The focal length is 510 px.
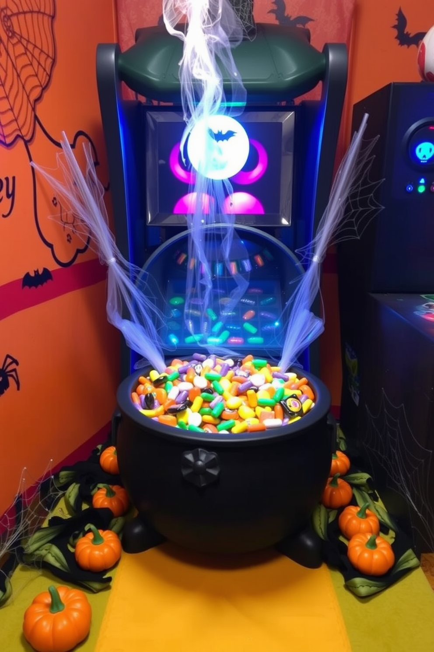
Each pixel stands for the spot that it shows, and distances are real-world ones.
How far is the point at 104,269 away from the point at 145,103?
56cm

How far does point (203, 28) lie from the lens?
4.02 ft

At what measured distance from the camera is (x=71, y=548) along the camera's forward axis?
125 centimetres

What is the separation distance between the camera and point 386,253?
1416 mm

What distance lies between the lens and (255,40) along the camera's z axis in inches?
51.5

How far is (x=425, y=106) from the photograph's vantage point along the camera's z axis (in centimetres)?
132

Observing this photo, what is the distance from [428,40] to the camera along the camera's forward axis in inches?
54.9

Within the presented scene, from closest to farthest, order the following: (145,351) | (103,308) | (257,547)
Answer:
1. (257,547)
2. (145,351)
3. (103,308)

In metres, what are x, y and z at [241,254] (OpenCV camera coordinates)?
(0.07, -0.20, 1.41)

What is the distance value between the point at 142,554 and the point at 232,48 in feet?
4.17

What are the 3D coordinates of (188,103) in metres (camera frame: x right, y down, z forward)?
(-0.07, -0.54, 1.25)

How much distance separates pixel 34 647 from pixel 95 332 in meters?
0.96

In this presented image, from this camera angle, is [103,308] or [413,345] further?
[103,308]

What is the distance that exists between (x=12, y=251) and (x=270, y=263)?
689mm

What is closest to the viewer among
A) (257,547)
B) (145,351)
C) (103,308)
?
(257,547)

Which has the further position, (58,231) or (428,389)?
(58,231)

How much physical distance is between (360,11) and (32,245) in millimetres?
1333

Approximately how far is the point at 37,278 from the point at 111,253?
220 mm

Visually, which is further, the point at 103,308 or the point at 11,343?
the point at 103,308

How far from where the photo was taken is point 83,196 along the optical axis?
4.38ft

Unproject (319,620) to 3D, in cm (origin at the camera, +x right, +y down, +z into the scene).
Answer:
(21, 62, 107)

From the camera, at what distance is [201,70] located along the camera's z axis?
121 cm

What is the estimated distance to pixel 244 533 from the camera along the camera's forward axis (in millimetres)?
1084
